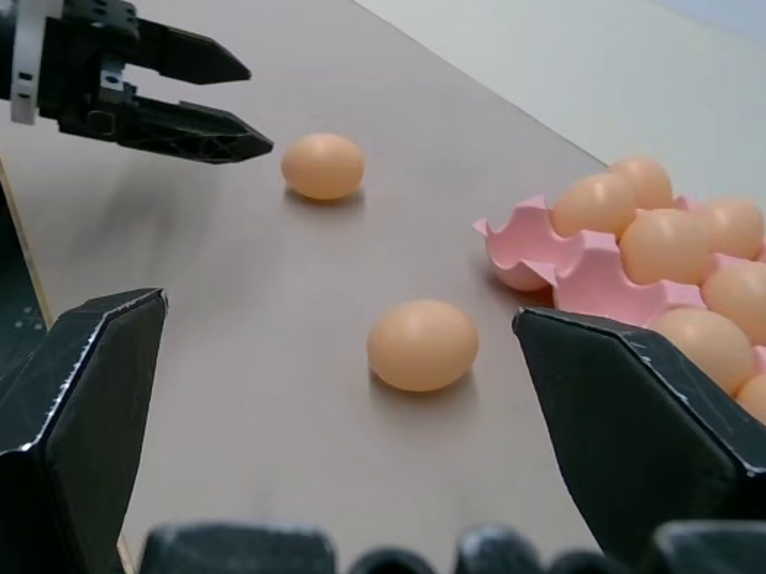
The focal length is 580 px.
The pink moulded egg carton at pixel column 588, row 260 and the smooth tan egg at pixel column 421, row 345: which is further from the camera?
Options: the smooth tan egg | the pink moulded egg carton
the pink moulded egg carton
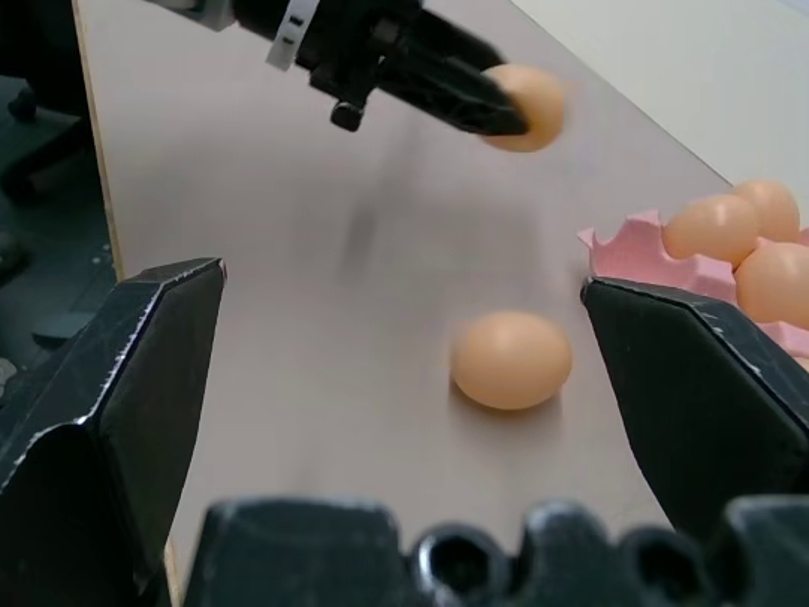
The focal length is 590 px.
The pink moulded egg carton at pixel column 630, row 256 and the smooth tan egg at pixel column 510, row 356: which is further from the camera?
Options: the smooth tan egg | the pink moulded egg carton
the pink moulded egg carton
